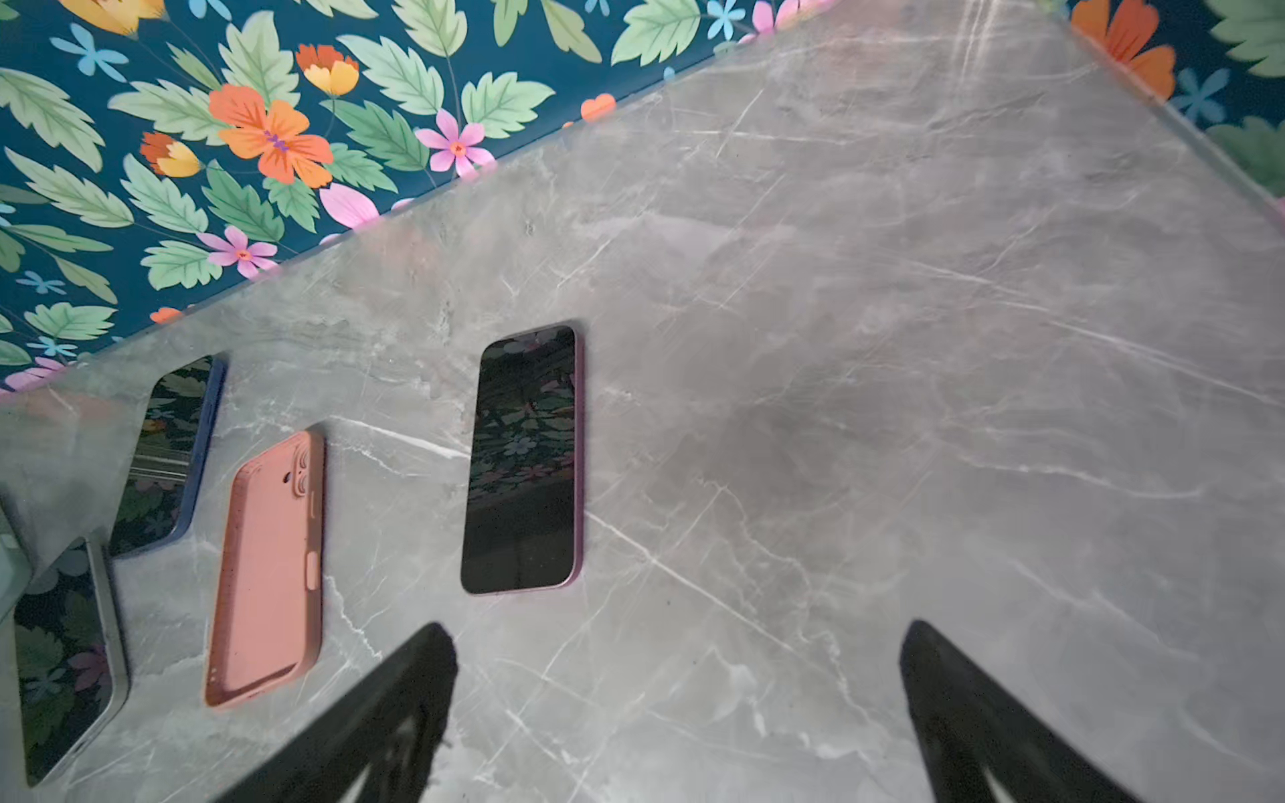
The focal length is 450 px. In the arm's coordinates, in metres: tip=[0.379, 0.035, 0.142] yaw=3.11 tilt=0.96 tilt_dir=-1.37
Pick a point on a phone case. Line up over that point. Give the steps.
Phone case: pixel (265, 640)
Going straight down, the gripper lands at: (756, 633)
Offset right in the image: about -0.303 m
Offset up in the image: about -0.003 m
Image right, in the arm's axes = (cos(yaw), sin(yaw)) = (cos(3.11), sin(3.11)) = (-1.000, 0.032)
Image up, in the arm's axes = (-sin(yaw), cos(yaw)) = (-0.032, -1.000)
Move = offset right * image right + offset up * image up = -0.303 * (-1.000, 0.032) + (-0.003) * (-0.032, -1.000) = (0.303, -0.007) m
New position = tip + move = (0.379, 0.035) + (0.303, -0.007) = (0.682, 0.028) m
Distance to move = sqrt(0.303^2 + (-0.007)^2) = 0.303 m
Lined up to begin with (within 0.02 m)? 0.303 >= 0.02, so no
